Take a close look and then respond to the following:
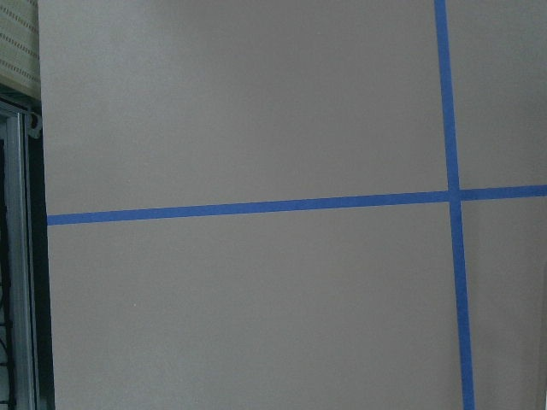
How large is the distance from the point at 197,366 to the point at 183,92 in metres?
0.267

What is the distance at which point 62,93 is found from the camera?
0.405 metres

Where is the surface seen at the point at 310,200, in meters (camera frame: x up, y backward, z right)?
(0.007, -0.375, 0.035)

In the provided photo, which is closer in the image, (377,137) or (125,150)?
(377,137)

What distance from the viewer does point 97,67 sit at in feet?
1.317

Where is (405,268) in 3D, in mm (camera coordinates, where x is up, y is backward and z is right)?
(-56, -363, 120)

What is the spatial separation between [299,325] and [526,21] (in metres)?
0.346

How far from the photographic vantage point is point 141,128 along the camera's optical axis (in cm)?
39.5

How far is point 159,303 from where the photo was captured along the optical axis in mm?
388

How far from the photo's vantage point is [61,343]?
0.397 m

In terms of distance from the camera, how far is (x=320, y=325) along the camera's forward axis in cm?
37.0

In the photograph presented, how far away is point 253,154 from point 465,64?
21.1 cm

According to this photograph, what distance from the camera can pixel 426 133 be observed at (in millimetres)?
364

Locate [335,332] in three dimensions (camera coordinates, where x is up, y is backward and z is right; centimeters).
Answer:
(-11.6, -36.9, 5.7)

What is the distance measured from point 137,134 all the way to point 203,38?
0.115 metres

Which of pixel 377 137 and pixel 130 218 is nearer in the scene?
pixel 377 137

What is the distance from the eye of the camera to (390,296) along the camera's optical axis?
364 millimetres

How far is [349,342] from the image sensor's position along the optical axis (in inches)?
14.45

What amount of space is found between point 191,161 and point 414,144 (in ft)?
0.693

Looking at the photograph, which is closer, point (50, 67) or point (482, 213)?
point (482, 213)

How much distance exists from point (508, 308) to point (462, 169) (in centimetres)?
13.0
